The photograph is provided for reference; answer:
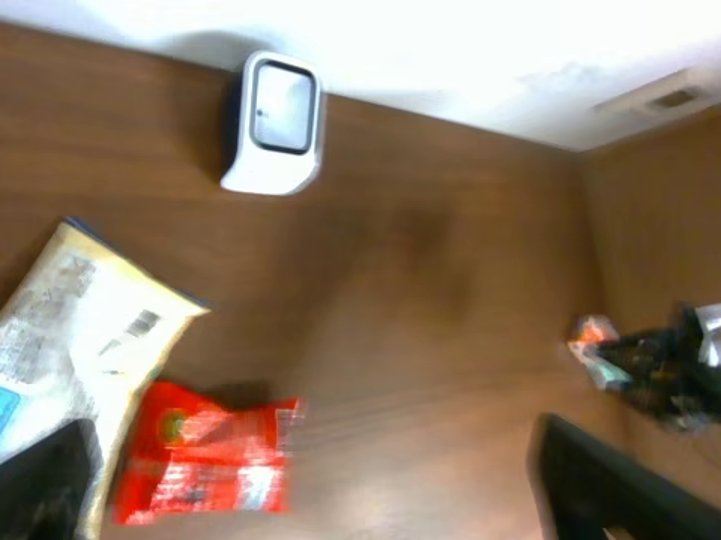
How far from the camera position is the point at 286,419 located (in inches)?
19.52

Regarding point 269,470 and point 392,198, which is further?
point 392,198

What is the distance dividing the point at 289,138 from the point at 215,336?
0.207 m

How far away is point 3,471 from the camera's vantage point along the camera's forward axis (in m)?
0.067

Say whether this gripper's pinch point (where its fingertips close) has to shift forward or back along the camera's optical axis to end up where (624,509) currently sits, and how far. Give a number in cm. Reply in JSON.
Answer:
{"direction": "back", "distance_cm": 2.4}

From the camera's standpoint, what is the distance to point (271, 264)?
0.521 metres

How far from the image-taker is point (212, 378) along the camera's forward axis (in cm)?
45.6

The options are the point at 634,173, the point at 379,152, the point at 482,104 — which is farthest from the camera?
the point at 634,173

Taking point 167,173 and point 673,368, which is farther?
point 673,368

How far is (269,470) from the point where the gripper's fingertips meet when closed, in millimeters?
411

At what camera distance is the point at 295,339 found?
52.6cm

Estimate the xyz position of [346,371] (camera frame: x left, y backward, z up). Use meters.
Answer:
(0.018, -0.565, -0.117)

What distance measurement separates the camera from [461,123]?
810mm

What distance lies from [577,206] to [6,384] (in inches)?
40.32

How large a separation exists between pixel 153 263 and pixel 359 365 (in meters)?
0.266

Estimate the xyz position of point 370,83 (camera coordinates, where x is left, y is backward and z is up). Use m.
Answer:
(-0.011, -0.622, 0.237)

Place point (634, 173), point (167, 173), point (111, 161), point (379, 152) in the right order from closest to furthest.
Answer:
point (111, 161) < point (167, 173) < point (379, 152) < point (634, 173)

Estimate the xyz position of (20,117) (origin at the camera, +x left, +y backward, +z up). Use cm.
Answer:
(28.3, -38.0, 12.7)

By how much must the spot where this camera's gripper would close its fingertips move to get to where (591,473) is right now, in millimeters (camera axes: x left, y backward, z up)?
(-45, 16, 2)

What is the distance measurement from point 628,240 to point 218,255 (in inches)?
33.26

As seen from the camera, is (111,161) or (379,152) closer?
(111,161)

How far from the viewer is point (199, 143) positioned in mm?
487

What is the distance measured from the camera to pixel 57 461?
0.076 meters

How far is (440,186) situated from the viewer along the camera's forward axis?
2.446 feet

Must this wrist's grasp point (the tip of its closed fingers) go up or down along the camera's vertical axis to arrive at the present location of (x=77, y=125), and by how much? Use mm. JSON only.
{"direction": "up", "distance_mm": 162}

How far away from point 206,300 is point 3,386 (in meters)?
0.183

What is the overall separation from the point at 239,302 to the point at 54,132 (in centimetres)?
22.6
